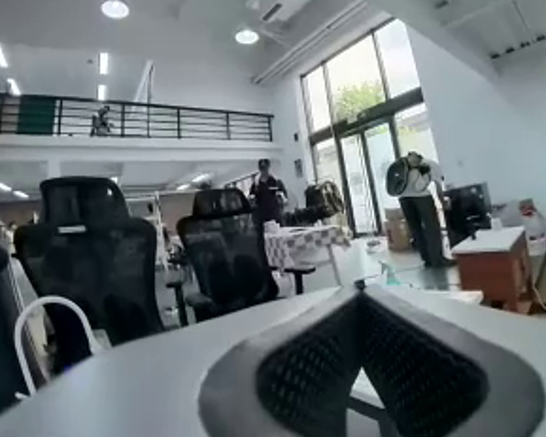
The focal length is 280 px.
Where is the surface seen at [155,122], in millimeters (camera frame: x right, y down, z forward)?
(-2817, -2115, 6510)

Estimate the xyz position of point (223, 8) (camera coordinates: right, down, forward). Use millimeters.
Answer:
(-1486, -4965, 5936)

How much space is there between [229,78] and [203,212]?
270.11 inches

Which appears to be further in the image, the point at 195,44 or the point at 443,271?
the point at 195,44

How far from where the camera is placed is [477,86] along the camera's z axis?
128.54 inches

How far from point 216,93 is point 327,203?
4241mm

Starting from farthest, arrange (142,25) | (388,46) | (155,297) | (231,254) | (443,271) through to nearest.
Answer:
(142,25) → (388,46) → (443,271) → (231,254) → (155,297)

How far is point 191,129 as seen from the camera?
695.8 cm

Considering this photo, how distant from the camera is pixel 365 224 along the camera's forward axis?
5979mm

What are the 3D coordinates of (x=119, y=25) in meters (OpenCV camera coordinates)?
(-3.946, -4.258, 5.781)

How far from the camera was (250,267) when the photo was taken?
181.4 centimetres

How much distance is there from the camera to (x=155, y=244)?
107.4 cm

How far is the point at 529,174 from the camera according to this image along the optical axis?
115.57 inches

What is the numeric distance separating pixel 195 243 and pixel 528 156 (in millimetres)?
4212

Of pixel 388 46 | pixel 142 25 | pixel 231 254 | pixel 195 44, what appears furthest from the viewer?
pixel 195 44

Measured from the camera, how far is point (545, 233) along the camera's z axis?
247.7 cm

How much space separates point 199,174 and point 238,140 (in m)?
1.379

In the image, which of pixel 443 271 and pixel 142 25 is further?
pixel 142 25

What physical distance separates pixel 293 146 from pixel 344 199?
205.9 centimetres

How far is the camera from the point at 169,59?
21.656 ft

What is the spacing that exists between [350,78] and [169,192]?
17.563ft

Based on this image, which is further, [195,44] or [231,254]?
[195,44]

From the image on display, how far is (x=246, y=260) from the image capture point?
1814 millimetres
